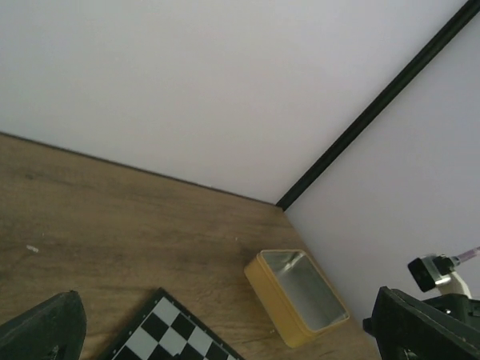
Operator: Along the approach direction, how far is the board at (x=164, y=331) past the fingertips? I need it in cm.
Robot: 23.2 cm
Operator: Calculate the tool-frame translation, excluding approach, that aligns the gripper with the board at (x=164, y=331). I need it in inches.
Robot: left 3.4 in; down 10.7 in
